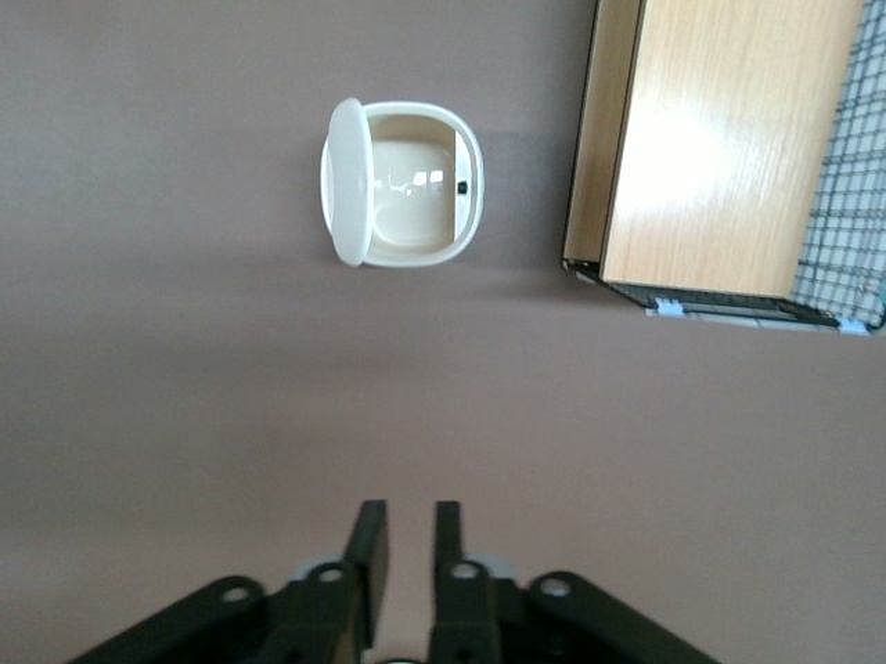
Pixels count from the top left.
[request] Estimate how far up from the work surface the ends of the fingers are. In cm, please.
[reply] The drop is 45.1 cm.
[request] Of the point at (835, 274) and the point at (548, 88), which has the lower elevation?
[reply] The point at (548, 88) is lower.
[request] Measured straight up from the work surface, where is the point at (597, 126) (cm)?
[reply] Its height is 2.7 cm.
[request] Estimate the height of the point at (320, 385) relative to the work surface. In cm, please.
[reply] Its height is 0.0 cm.
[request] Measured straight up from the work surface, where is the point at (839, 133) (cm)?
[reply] It's 18.6 cm up.
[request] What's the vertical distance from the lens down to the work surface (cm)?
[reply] It's 58.9 cm up.
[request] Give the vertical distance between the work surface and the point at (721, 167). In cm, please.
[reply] It's 17.9 cm up.
